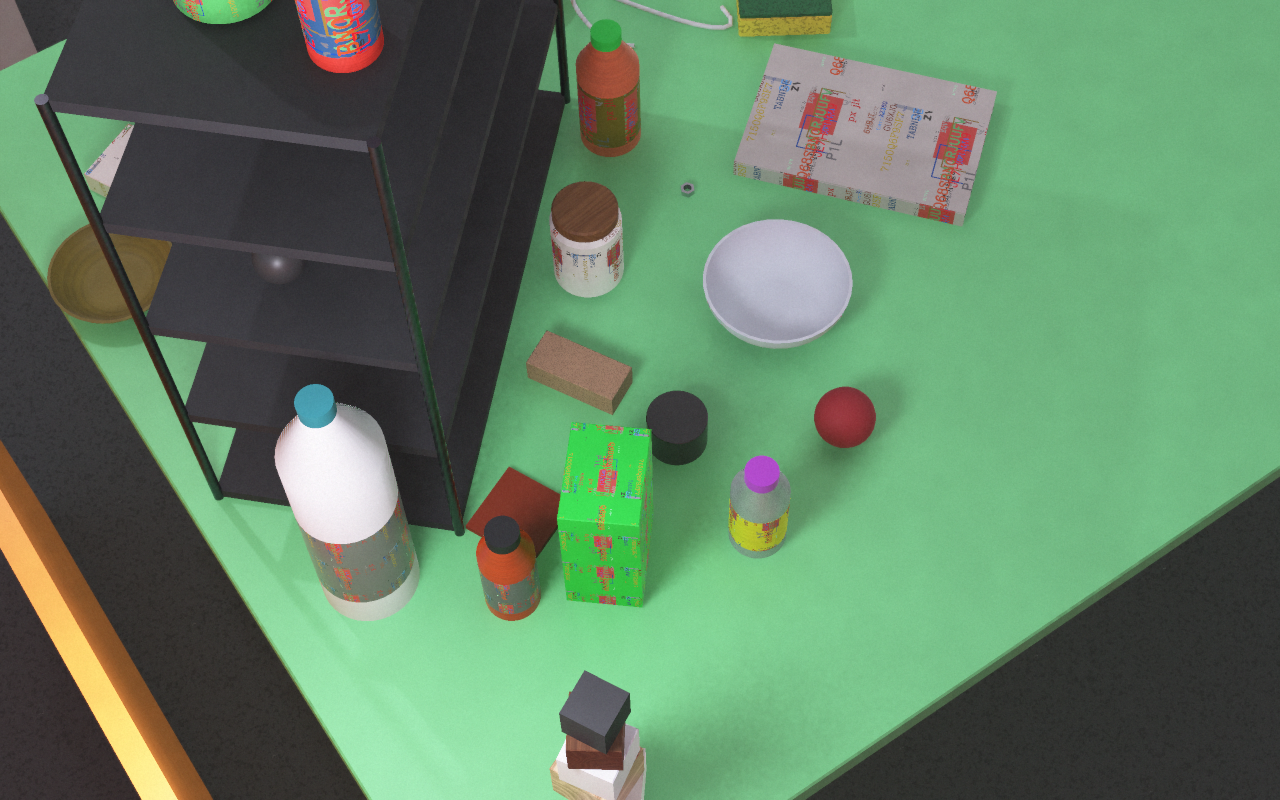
1. What's the z-distance of the cylinder at (677, 427) from the camera? Roughly is fine. Spell it out.
One hundred seventy-four centimetres.
2. Point (181, 422) is how far from the cylinder at (677, 427)? Roughly is fine. Spell it out.
Forty-four centimetres.
3. What is the direct line distance between the tile at (520, 505) and point (94, 277)? Roughly is fine. Spell it out.
Fifty centimetres.
4. What's the length of the vector from the bowl at (94, 281) to the bottle at (759, 508)? Roughly is fine. Spell it out.
Seventy-one centimetres.
5. Assess if point (981, 759) is at a larger distance from the camera than the bottle at (759, 508).
Yes.
